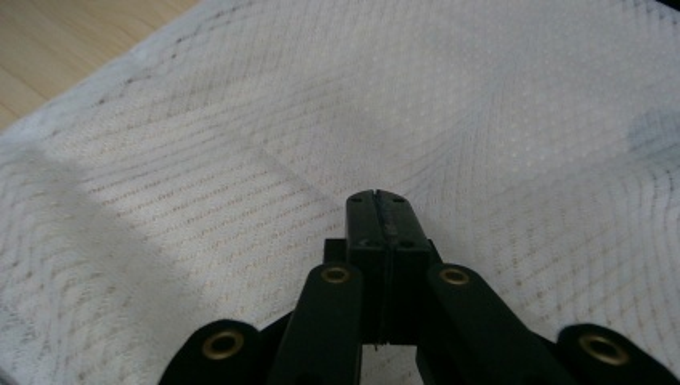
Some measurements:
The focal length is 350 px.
Of the two, point (363, 42) and the netting at (201, 199), which is closest to the camera? Reply in plain English.
Answer: The netting at (201, 199), I think.
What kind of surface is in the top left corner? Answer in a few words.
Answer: A light, wood-like surface
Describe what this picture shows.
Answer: A black gripper with brass-coloured rings at its joints reaches in from the bottom of the view, with its jaws closed. Below it, a white textured fabric with a pattern of small holes covers most of the scene. A bit of light wood-like surface shows in the top left corner.
Which is more close to camera, point (634, 68) or point (594, 190)? Reply in plain English.
Answer: It looks like point (594, 190) is nearer.
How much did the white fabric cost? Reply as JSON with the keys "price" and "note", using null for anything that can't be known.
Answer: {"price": null, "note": "The photo doesn't show what the fabric cost."}
